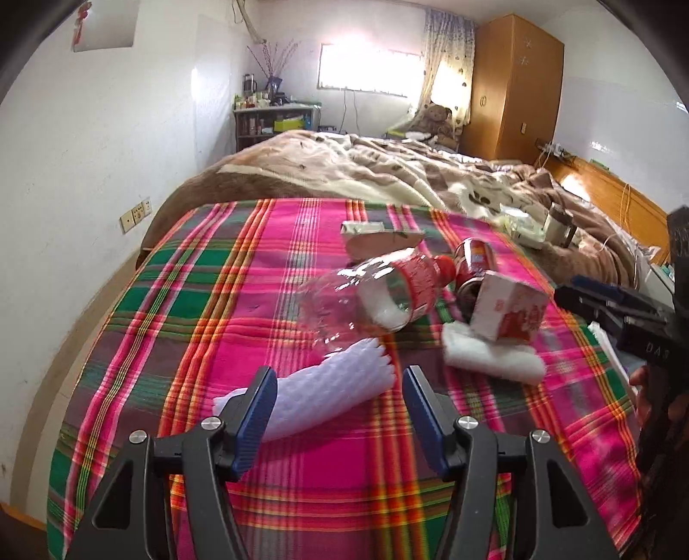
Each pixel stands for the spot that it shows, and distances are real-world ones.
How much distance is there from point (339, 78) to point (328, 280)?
269.6 centimetres

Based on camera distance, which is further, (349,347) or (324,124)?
(324,124)

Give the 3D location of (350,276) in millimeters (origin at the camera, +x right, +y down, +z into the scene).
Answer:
(6, -18, 181)

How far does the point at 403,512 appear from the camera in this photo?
0.376 feet

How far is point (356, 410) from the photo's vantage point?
165 millimetres

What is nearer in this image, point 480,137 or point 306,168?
point 306,168

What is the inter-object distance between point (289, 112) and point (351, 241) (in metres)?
2.32

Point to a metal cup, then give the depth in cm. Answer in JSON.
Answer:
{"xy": [556, 220], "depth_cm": 59.0}

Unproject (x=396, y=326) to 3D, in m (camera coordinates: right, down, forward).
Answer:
(0.038, 0.017, 0.186)

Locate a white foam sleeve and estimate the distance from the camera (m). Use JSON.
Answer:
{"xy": [332, 392], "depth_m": 0.145}

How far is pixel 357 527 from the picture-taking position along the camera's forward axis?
0.353ft

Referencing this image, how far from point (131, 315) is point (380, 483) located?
25.6cm

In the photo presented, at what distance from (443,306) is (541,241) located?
0.54m

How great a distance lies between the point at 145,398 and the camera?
5.70 inches

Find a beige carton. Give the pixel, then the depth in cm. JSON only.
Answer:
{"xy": [379, 237], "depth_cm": 26.5}

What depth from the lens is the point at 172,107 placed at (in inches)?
37.42

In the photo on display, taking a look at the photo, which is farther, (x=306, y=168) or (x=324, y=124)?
(x=324, y=124)

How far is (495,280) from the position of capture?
184 mm

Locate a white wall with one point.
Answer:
(108, 151)

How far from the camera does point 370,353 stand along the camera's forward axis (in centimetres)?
16.0

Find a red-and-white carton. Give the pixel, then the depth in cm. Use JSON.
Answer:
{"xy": [508, 310], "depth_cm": 17.6}

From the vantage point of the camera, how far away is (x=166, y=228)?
0.50m

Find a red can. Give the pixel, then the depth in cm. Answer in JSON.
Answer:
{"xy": [474, 263], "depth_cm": 23.4}
